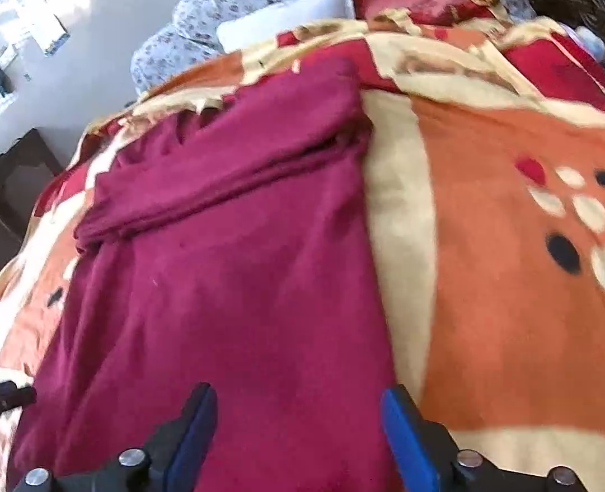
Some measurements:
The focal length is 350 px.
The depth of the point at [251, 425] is 6.0 in.
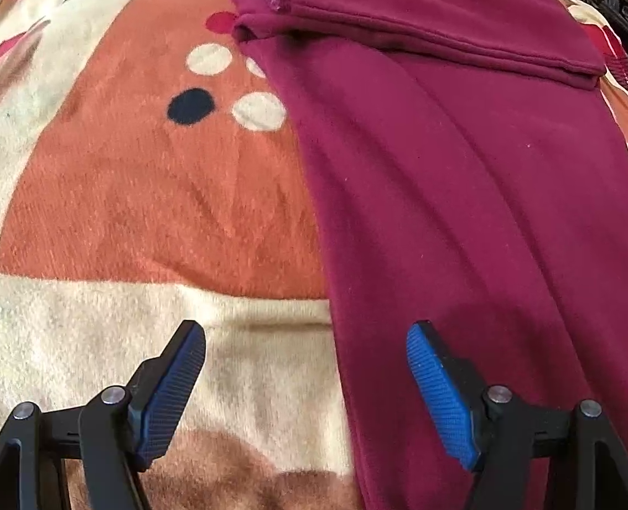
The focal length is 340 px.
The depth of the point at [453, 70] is 8.4 in.
